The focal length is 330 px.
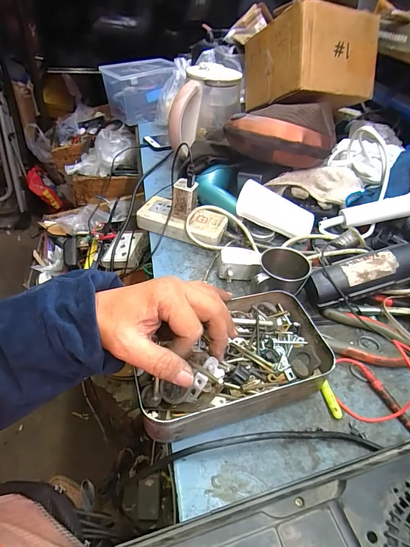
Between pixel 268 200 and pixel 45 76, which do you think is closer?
pixel 268 200

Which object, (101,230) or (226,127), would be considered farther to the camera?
(101,230)

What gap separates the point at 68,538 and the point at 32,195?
1886 millimetres

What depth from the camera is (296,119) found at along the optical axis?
53.9 cm

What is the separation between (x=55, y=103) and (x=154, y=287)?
2.201 m

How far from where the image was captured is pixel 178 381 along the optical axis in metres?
0.278

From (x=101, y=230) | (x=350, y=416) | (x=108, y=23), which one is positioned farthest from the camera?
(x=108, y=23)

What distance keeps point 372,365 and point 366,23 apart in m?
0.675

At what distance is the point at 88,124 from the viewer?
1.387m

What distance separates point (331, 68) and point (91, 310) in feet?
2.223

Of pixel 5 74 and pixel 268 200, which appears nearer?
pixel 268 200

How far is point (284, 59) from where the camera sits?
66.0 centimetres

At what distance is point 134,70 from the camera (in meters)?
0.955

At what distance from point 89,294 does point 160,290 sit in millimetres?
66

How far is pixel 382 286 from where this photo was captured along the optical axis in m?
0.439

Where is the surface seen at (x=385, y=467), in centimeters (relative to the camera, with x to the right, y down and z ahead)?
(15.6, 16.8, 28.2)

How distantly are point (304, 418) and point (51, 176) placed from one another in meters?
1.956

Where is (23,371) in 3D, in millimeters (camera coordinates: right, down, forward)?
(-164, 88, 295)

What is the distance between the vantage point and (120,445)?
105.4 cm

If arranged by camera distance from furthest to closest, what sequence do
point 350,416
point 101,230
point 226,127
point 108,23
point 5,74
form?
point 5,74, point 108,23, point 101,230, point 226,127, point 350,416

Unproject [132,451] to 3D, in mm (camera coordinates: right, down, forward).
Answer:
(-231, 564, 1033)

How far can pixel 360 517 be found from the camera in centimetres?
25.2

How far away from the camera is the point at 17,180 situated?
1829mm
